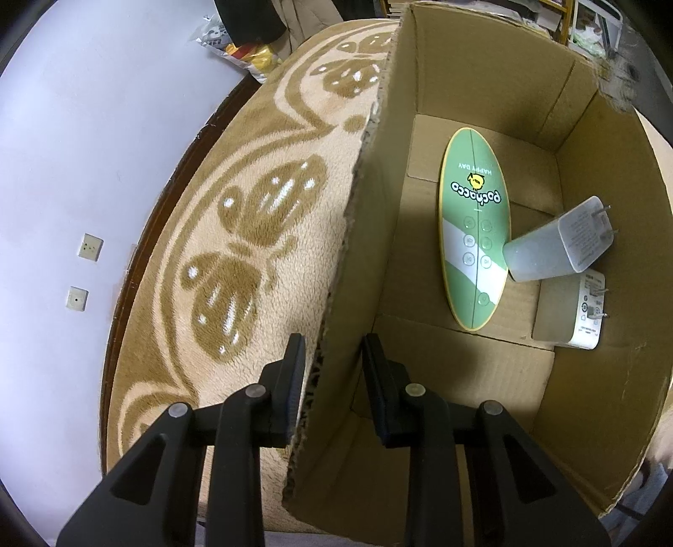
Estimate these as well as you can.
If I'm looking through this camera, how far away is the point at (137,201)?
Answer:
Around 76.3 cm.
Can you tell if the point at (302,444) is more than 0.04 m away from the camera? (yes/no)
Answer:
Yes.
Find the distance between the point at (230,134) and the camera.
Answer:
Around 27.7 cm.
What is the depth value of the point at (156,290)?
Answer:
Around 24.6 cm.
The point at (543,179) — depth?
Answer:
Around 14.7 cm.
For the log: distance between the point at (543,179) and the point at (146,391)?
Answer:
Around 44.5 cm.
